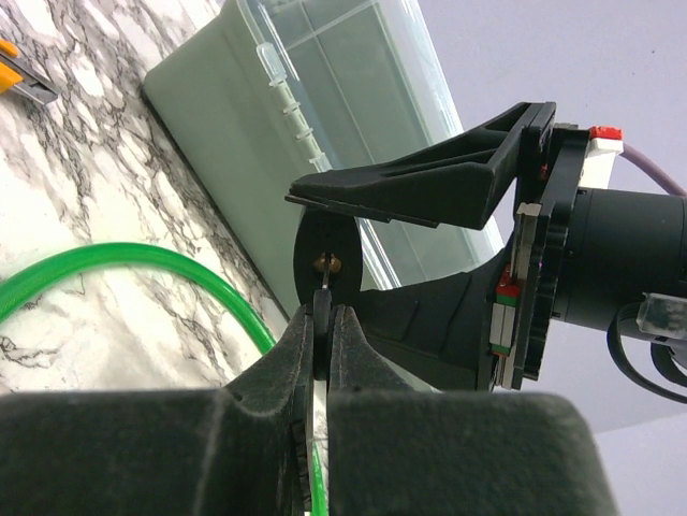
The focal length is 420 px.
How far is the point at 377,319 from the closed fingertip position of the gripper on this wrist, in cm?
5.0

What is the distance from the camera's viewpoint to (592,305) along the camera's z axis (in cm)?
15.5

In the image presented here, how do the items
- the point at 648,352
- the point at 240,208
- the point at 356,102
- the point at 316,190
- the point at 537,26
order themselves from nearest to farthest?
the point at 316,190
the point at 356,102
the point at 240,208
the point at 537,26
the point at 648,352

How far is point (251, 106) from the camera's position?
1.013ft

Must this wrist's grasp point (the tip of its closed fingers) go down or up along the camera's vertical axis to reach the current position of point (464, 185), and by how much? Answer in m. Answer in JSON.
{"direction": "up", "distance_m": 0.044}

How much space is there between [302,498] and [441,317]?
0.131m

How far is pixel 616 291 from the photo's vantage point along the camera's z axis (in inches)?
5.84

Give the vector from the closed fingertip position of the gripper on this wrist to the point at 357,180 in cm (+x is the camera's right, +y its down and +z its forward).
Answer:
(1.0, -5.0, 1.0)

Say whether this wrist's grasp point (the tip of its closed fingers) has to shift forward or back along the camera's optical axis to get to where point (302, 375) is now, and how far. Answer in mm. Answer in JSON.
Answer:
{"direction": "back", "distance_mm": 63}

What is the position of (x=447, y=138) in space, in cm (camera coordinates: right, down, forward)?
(7.6, -9.4, 32.1)

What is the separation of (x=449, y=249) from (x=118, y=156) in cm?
26.2

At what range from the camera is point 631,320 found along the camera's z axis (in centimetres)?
14.9

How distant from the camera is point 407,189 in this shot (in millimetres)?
145

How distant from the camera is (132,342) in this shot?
0.240m

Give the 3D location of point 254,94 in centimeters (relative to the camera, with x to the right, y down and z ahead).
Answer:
(-6.6, -12.0, 30.2)

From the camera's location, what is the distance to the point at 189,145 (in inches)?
13.41

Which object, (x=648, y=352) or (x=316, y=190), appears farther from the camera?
(x=648, y=352)

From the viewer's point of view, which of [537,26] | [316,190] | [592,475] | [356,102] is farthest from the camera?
[537,26]

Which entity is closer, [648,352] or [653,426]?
[648,352]

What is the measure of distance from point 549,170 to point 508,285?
65mm

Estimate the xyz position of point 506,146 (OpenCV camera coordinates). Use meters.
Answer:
(0.055, -0.039, 0.144)

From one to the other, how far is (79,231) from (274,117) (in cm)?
14.9

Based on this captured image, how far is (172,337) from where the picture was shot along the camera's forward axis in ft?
0.888

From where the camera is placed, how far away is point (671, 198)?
152mm

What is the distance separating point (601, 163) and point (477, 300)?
0.373ft

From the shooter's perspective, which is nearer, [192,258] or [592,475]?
[592,475]

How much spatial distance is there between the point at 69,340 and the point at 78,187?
0.092 m
